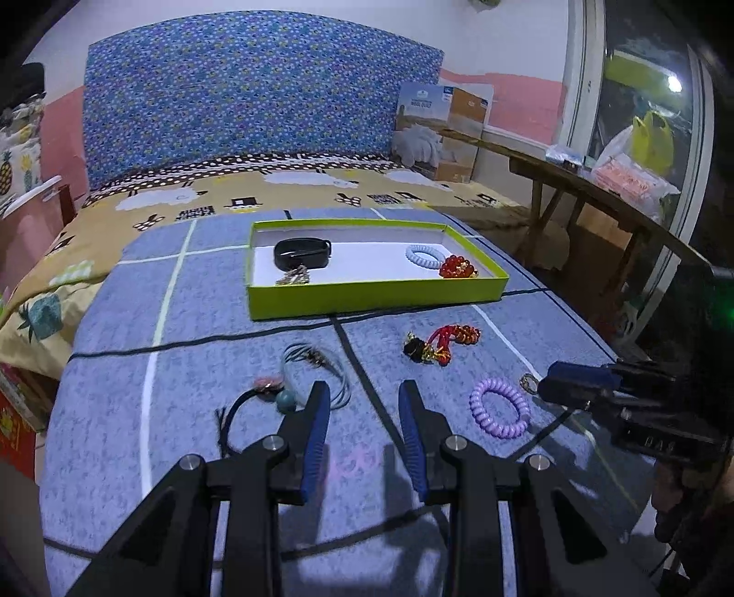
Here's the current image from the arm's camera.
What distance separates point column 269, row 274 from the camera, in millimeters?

286 millimeters.

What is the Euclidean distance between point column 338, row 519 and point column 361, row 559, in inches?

1.0 inches.

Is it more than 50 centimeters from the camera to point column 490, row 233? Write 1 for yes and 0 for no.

1

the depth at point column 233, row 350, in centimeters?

19.9 centimeters.

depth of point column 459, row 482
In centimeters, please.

6.3 centimeters.

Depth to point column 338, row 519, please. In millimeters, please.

117 millimeters.

